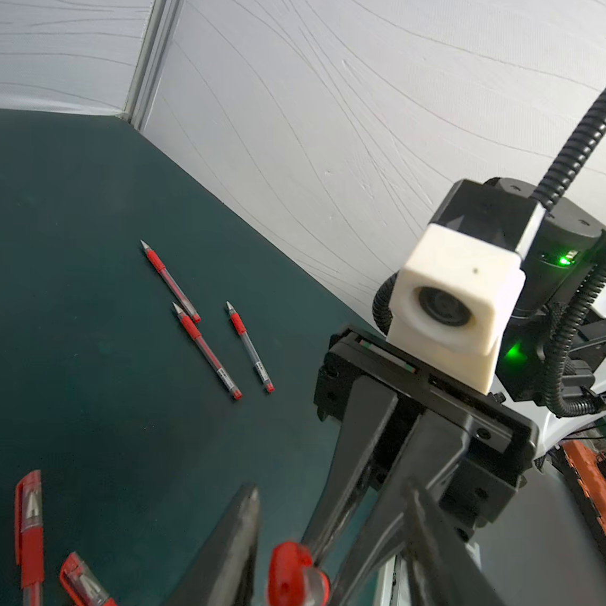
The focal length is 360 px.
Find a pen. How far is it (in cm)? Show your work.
Pixel: (235, 317)
Edges: (226, 301), (271, 391)
Apparent size = √((271 − 226)² + (391 − 301)²) = 101 px
Actual size ≈ 13.2 cm
Depth = focal length × actual size / apparent size = 360 × 13.2 / 101 = 47.0 cm
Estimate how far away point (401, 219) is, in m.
0.631
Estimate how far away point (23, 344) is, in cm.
30.0
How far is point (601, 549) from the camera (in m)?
0.552
